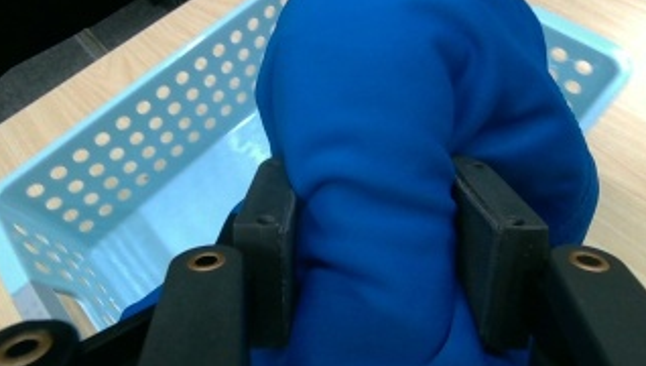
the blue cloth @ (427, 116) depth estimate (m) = 0.081
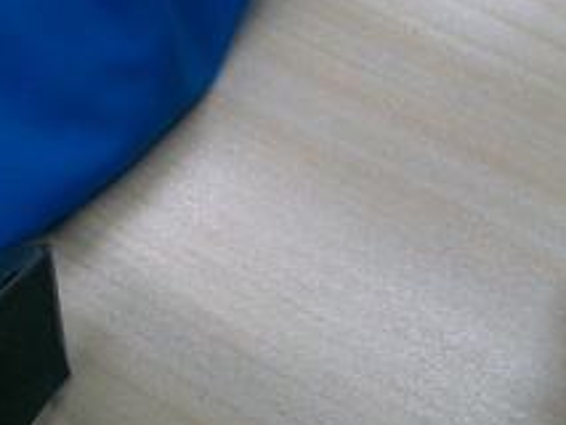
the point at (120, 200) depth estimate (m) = 0.109
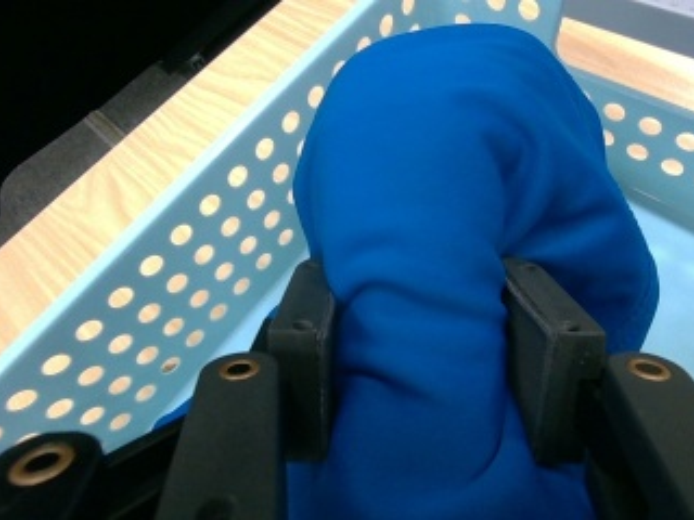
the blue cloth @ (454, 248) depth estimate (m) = 0.078
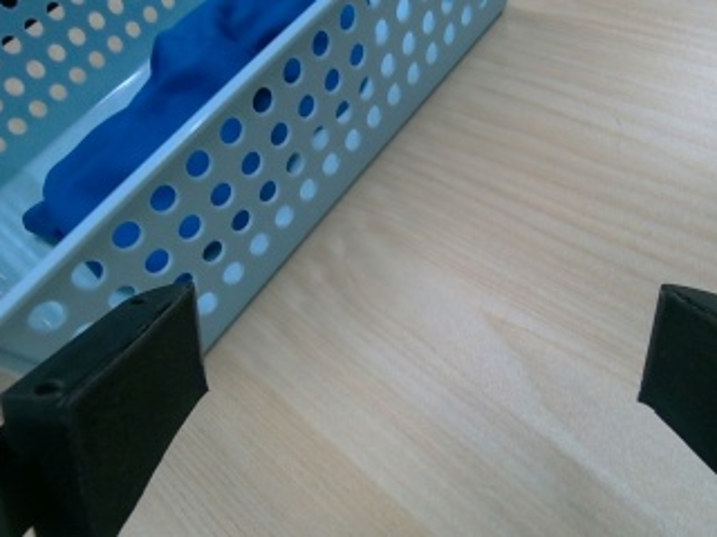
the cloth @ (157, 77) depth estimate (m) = 0.238
